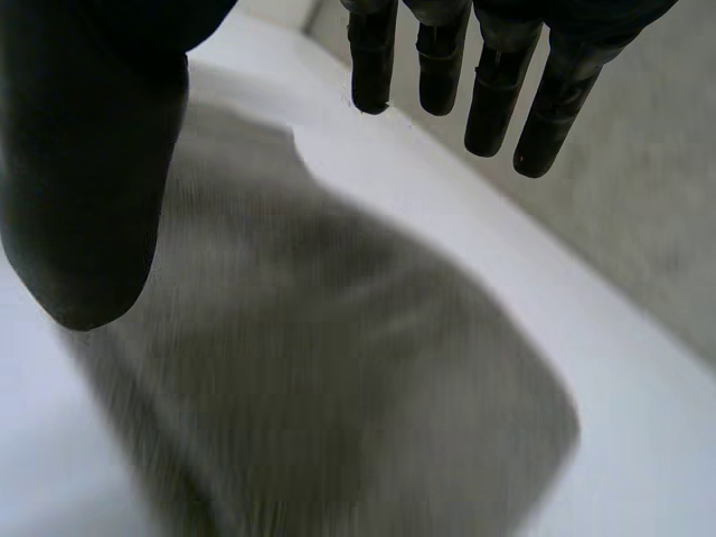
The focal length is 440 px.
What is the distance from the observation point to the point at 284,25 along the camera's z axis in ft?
2.88

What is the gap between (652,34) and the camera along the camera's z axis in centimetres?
54.5

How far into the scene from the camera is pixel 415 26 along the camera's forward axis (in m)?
0.76

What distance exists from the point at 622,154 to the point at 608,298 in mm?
192

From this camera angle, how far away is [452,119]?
2.398 ft

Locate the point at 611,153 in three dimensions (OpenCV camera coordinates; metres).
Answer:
(0.348, -0.150, 0.591)

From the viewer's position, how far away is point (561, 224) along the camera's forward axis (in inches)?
25.35

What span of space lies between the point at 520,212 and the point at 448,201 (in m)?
0.17

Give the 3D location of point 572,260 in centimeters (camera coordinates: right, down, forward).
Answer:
(30.6, -0.7, 61.5)

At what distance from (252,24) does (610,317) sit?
2.495ft

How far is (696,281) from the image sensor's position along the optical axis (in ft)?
1.80

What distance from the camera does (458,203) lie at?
57.9 centimetres

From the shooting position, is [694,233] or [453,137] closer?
[694,233]

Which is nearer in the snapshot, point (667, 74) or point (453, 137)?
point (667, 74)

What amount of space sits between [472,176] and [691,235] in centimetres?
29.8

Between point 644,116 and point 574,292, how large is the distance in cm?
24.9

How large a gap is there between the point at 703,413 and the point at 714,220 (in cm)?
24.0

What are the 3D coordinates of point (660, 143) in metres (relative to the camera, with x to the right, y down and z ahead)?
(0.390, -0.154, 0.554)

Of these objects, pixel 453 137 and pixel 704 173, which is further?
pixel 453 137

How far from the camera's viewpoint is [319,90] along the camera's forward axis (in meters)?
0.69

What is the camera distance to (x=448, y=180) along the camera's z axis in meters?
0.63
